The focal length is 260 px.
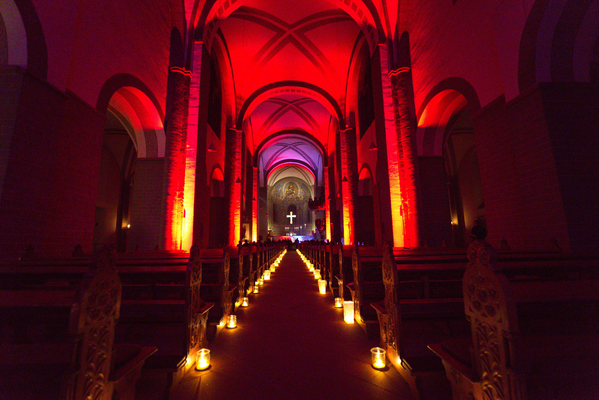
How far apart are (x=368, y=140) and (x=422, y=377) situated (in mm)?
9400

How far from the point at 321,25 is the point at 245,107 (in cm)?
464

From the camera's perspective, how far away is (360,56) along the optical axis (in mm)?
10455

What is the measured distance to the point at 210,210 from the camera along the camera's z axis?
11.3 meters

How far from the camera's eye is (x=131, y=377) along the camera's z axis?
1263 millimetres

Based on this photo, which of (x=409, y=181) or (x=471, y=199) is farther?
(x=471, y=199)

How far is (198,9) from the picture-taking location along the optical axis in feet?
24.6

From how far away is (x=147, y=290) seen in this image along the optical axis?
2.57 m

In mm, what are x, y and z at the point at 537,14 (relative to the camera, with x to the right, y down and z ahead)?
(3537, -2748, 3946)

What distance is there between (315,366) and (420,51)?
8089 millimetres

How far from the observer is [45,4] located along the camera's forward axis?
147 inches

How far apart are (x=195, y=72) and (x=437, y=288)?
25.4 ft

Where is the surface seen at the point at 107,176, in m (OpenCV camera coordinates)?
(-8.31, -1.02, 11.27)

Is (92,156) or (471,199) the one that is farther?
(471,199)

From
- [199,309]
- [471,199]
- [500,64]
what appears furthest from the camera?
[471,199]

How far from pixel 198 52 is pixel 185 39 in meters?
0.46

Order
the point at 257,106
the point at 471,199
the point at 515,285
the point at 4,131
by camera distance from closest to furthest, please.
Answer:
the point at 515,285 → the point at 4,131 → the point at 471,199 → the point at 257,106

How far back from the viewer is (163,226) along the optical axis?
21.1 ft

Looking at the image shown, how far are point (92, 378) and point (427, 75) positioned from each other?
8275 mm

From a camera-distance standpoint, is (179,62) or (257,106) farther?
(257,106)

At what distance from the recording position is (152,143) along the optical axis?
7.32 meters

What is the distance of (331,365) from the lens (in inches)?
75.7

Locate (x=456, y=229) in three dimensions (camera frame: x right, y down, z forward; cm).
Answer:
(721, 134, 1210)
